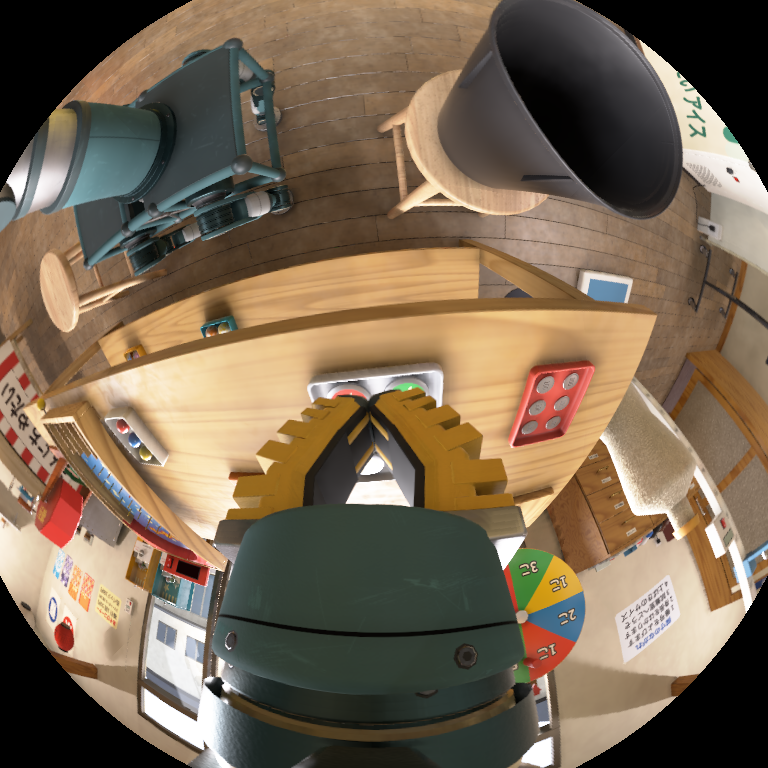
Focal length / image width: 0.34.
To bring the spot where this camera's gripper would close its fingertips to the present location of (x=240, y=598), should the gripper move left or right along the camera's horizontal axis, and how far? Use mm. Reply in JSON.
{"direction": "left", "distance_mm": 19}

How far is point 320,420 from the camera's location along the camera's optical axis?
0.10 metres

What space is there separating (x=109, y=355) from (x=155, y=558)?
1.68m

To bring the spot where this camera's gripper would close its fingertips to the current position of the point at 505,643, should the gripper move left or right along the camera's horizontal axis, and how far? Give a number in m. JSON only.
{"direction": "right", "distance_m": 0.025}

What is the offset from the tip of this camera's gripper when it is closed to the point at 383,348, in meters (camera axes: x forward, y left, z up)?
(0.099, -0.005, 0.052)

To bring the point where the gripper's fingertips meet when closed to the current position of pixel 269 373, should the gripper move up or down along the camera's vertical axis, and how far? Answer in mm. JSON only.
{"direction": "up", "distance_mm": 32}

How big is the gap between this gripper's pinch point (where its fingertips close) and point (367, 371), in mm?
110

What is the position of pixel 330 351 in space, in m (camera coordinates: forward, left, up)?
(0.215, 0.045, 0.028)

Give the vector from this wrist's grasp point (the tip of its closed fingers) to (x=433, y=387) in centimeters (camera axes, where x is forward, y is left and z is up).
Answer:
(12.4, -5.2, 1.9)

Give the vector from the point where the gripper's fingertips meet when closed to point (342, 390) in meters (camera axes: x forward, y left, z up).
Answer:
(0.114, 0.032, 0.016)

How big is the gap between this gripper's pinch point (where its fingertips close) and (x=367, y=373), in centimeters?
10.8

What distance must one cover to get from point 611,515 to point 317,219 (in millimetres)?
2036

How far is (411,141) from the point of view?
0.27m

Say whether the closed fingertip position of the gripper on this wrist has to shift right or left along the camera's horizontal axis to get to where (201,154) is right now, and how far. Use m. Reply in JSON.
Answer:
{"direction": "left", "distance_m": 0.272}

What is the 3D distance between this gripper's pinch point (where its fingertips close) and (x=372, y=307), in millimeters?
135

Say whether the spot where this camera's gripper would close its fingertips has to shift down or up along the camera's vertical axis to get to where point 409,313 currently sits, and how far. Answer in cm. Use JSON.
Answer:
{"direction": "up", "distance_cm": 7.8}

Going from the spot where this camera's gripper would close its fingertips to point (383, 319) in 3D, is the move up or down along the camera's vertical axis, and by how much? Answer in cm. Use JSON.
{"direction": "up", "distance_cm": 7.3}

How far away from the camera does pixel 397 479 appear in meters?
0.10

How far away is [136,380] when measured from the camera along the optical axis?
0.22 m

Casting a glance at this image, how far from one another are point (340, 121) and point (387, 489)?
98.0 cm
